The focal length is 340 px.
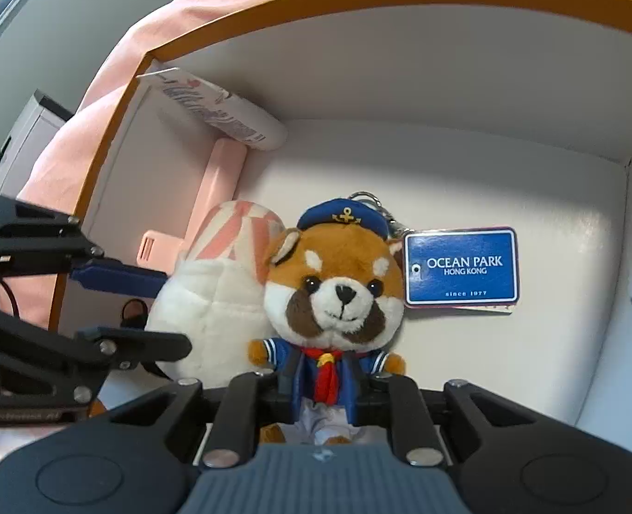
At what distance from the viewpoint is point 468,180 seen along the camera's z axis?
0.592ft

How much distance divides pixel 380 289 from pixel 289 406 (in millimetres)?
86

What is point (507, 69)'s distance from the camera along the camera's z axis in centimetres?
11.6

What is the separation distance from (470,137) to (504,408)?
164 millimetres

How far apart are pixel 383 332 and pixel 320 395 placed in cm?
4.7

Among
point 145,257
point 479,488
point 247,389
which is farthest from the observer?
point 145,257

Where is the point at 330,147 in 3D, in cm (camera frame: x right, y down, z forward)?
(1.0, -7.6, 23.3)

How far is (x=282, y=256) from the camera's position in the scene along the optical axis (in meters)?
0.17

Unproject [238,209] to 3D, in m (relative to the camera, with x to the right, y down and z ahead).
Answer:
(-0.043, -0.027, 0.189)

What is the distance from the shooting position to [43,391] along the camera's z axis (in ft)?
0.30

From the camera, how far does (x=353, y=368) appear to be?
0.365 feet

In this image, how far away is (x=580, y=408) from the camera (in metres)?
0.12

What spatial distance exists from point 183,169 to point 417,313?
20.2cm

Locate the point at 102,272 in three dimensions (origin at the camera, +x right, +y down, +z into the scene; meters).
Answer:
(-0.116, 0.007, 0.162)

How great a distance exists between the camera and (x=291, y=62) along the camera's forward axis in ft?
0.57

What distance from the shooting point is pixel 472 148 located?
182 mm

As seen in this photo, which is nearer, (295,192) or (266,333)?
(266,333)

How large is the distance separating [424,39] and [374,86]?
0.06 metres

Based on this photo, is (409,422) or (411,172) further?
(411,172)

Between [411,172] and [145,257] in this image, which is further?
[145,257]

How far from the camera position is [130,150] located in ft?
0.69

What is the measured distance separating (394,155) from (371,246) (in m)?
0.07

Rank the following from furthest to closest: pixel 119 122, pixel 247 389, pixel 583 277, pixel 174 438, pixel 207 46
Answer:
pixel 119 122 → pixel 207 46 → pixel 583 277 → pixel 247 389 → pixel 174 438
